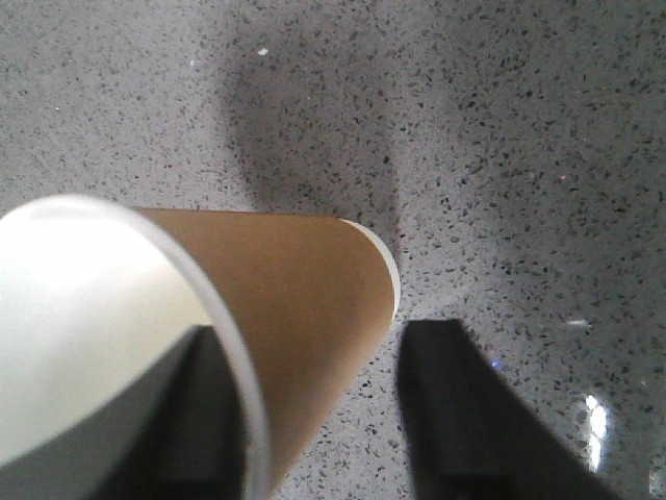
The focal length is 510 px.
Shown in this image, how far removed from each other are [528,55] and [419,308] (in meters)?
0.105

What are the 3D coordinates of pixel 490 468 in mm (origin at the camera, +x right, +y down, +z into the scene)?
(25, 35, 76)

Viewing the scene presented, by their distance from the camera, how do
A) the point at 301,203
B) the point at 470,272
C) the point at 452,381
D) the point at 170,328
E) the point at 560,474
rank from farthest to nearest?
the point at 301,203, the point at 470,272, the point at 170,328, the point at 452,381, the point at 560,474

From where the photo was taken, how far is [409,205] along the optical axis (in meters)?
0.212

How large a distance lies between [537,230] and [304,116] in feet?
0.357

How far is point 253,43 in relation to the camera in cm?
24.0

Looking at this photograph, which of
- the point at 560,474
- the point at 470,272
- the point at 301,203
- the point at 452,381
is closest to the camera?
the point at 560,474

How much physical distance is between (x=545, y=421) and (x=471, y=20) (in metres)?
0.154

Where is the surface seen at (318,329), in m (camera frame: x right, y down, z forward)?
(0.000, 0.024, 0.124)

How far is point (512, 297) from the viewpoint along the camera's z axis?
197 mm

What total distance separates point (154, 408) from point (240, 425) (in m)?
0.016

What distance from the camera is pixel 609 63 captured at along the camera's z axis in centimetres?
17.7

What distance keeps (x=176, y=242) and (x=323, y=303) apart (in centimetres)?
4.6

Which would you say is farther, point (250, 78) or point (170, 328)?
point (250, 78)

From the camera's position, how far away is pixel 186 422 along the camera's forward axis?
0.259 ft

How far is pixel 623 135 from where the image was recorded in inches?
6.95

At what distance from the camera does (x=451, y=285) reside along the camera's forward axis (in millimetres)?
207

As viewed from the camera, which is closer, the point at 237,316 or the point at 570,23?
the point at 237,316

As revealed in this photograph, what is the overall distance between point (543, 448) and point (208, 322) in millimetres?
104

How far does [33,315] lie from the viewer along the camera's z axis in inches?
5.54

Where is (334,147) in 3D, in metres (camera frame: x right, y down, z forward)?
(0.006, -0.036, 0.225)

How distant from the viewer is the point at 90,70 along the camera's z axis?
0.290 m

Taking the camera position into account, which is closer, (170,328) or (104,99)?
(170,328)
